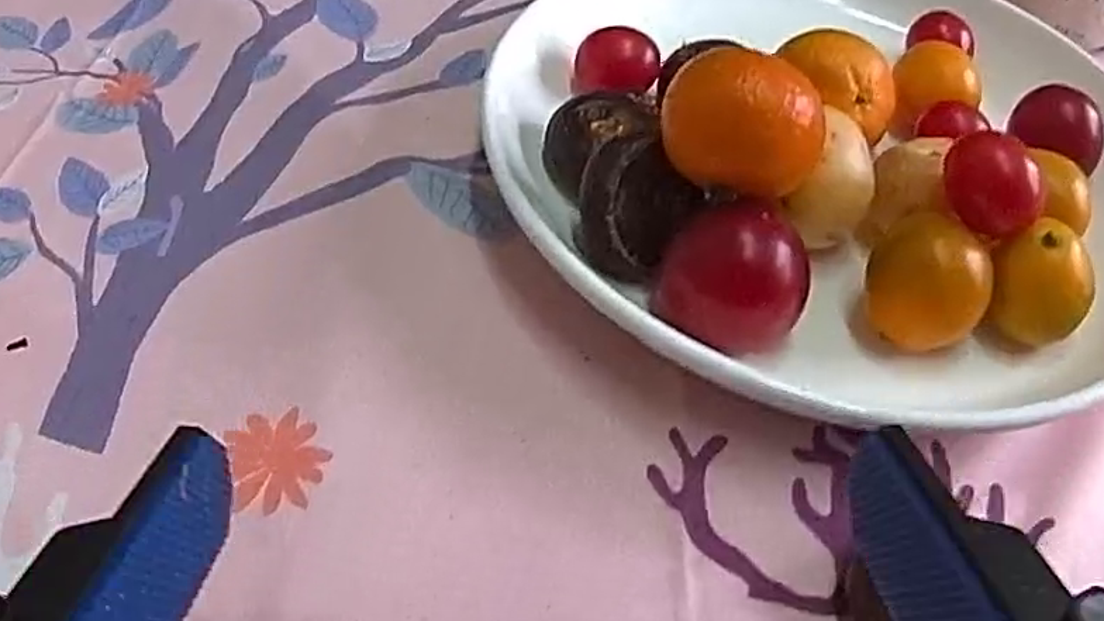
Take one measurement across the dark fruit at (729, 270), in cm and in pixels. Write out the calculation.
True size ≈ 3.8 cm
Opposite edges: (672, 242), (803, 307)
Apparent size = √((803 - 672)² + (307 - 242)²) = 146 px
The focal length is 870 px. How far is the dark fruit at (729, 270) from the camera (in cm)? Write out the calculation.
Depth = focal length × true size / apparent size = 870 × 3.8 / 146 = 22.6 cm
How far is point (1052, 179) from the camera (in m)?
0.241
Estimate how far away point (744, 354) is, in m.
0.227
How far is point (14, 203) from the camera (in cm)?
28.2
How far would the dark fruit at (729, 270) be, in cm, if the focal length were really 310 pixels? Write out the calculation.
Depth = focal length × true size / apparent size = 310 × 3.8 / 146 = 8.1 cm
